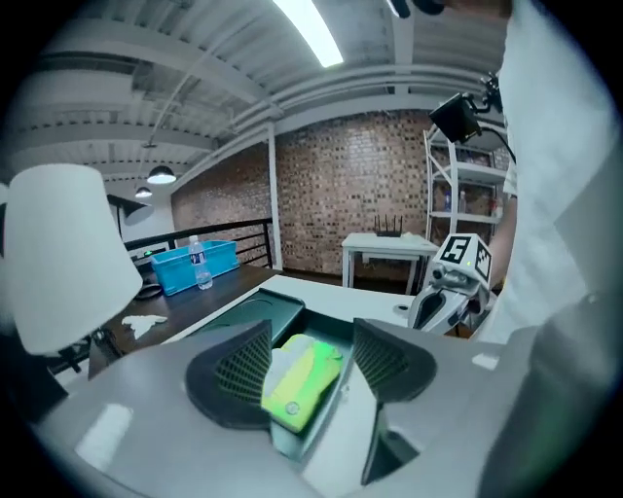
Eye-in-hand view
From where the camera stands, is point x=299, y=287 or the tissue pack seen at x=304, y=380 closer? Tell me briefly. Should be the tissue pack seen at x=304, y=380.
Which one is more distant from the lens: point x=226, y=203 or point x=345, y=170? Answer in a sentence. That would be point x=226, y=203.
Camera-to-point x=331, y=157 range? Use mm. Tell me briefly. Close to 1842mm.
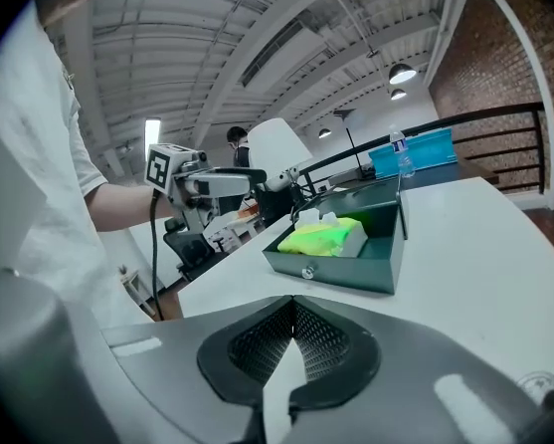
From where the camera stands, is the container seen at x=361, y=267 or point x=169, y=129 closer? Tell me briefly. Should be the container seen at x=361, y=267.
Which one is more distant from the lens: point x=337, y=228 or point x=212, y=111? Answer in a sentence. That would be point x=212, y=111.
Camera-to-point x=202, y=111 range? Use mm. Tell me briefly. Close to 2762mm.
